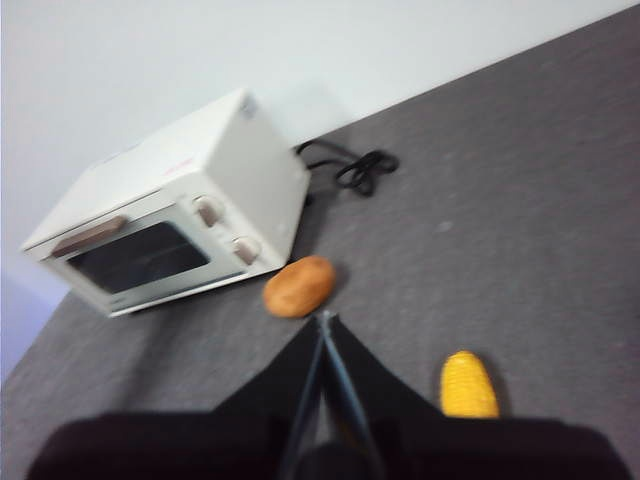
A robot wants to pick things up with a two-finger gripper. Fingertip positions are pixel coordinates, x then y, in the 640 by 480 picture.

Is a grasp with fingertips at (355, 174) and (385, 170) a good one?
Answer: Yes

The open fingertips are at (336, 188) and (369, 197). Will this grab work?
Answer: Yes

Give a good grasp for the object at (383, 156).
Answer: [[347, 179], [379, 177]]

